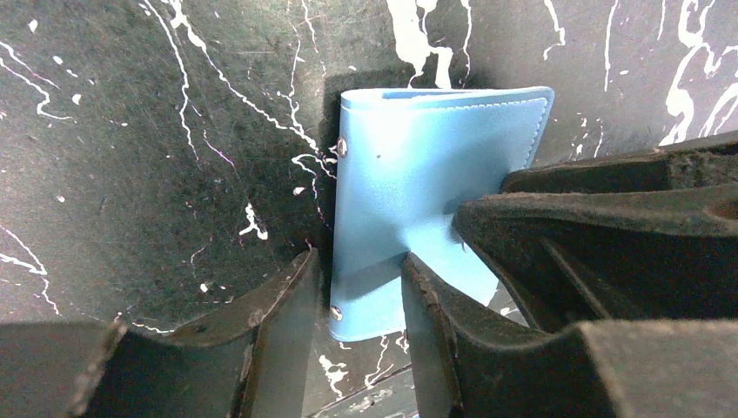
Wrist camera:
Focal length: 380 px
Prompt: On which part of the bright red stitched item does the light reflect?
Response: The stitched item is light blue, not red.

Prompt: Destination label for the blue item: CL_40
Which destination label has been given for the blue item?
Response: The destination label for the blue item is CL_40.

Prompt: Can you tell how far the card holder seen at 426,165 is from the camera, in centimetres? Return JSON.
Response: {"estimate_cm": 12.6}

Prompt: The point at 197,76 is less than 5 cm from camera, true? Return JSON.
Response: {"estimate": false}

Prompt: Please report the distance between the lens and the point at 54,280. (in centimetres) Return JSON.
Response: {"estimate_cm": 11.5}

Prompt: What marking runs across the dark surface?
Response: White, marble-like veins

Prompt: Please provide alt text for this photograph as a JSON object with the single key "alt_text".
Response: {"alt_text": "A light blue, flat item with a stitched edge lies on a dark marbled surface, with gripper fingers in the foreground and a black object at the right."}

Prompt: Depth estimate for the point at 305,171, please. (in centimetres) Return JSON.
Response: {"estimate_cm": 12.9}

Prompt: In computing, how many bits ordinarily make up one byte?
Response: Eight bits

